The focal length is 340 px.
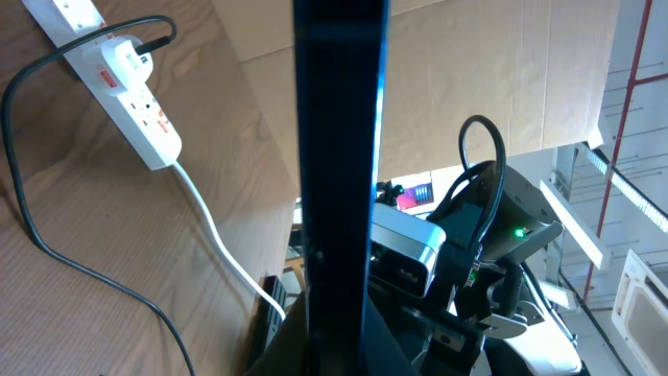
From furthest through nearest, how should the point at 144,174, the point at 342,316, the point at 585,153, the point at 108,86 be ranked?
1. the point at 585,153
2. the point at 144,174
3. the point at 108,86
4. the point at 342,316

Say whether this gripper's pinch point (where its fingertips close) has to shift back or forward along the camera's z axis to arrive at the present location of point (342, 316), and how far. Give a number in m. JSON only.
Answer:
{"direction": "back", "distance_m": 0.033}

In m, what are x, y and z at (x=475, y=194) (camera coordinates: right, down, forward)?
(0.096, 0.005, 0.235)

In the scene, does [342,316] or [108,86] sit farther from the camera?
[108,86]

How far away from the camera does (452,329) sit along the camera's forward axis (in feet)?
0.68

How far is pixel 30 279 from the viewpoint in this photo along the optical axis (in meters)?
0.27

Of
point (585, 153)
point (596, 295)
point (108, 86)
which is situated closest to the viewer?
point (108, 86)

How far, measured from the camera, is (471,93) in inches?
30.64

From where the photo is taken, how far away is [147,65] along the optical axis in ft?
1.22

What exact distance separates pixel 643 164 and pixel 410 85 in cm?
347.8

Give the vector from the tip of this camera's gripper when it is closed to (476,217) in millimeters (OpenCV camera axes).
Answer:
(91, -15, 122)

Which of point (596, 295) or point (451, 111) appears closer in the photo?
point (451, 111)

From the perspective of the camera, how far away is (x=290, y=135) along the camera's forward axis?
90.0cm

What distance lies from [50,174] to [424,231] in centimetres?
33.2

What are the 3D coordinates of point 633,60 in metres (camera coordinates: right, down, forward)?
(2.300, -0.994, 2.606)

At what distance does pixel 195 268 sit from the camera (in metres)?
0.47

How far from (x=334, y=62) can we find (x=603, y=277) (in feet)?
16.32

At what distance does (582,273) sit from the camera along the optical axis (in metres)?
3.81

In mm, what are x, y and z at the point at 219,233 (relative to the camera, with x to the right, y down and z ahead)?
(-189, 73, 549)

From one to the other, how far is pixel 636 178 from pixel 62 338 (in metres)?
4.16

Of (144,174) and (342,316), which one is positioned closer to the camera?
(342,316)

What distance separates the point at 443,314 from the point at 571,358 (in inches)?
11.23

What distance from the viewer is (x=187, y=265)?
1.494 ft

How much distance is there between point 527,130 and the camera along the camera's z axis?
821mm

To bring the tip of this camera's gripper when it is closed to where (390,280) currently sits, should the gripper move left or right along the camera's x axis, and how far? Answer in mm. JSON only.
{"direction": "right", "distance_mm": 32}

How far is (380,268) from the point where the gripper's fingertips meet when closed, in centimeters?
9.7

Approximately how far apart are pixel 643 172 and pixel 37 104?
13.717 feet
